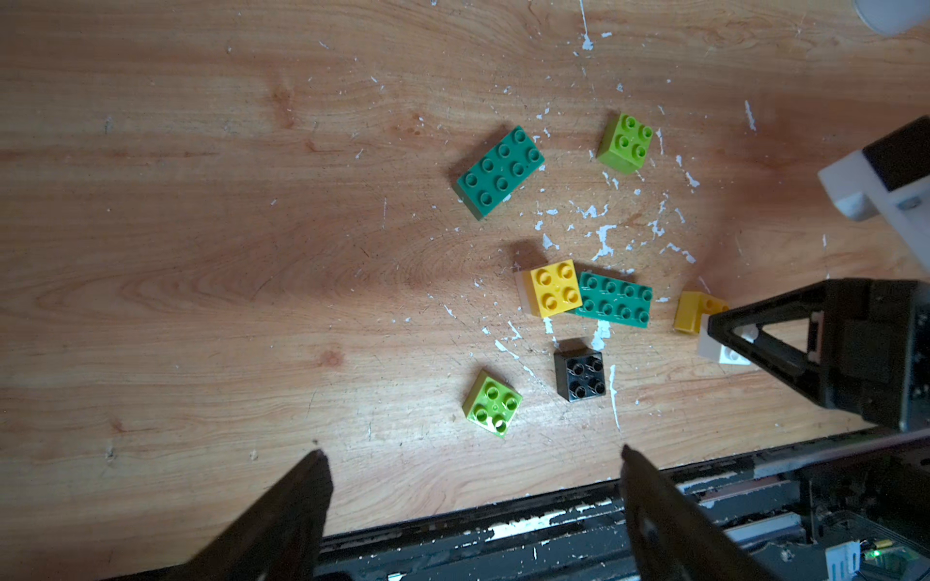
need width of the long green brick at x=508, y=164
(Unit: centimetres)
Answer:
3.2 centimetres
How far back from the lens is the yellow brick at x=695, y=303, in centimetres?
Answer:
27.6 centimetres
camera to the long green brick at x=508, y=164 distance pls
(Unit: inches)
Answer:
9.5 inches
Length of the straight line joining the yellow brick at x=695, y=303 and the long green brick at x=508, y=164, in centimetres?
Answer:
19.2 centimetres
